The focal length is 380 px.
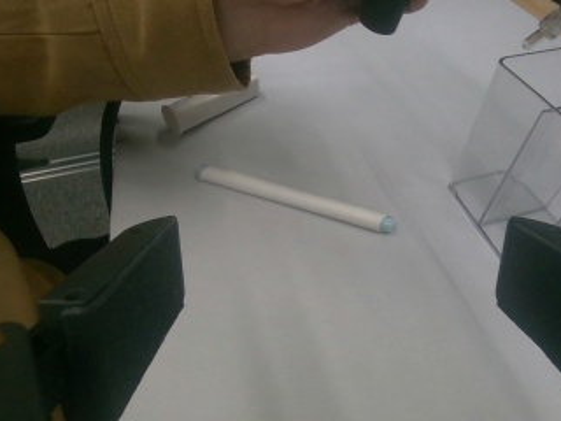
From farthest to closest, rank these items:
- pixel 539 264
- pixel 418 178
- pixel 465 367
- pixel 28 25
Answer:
pixel 418 178
pixel 28 25
pixel 465 367
pixel 539 264

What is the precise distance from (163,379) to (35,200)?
1.187 meters

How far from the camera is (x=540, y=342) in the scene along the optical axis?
7.9 cm

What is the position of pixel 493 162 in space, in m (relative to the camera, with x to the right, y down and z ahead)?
(0.132, -0.030, 0.228)

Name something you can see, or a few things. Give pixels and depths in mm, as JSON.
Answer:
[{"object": "organizer", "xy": [560, 146], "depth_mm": 178}]

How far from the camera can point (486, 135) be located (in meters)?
0.231

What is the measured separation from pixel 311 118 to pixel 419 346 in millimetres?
212

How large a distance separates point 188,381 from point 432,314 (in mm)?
141

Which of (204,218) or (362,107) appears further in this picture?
(362,107)

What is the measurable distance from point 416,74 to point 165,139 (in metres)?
0.255

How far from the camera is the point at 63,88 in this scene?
9.83 inches

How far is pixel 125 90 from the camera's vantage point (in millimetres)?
254

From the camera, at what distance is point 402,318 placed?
8.61 inches

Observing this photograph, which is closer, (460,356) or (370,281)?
(460,356)

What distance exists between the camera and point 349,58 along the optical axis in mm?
404

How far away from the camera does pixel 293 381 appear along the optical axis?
0.199 m

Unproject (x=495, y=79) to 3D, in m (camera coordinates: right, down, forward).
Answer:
(0.124, -0.075, 0.212)

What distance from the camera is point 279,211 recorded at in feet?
0.896
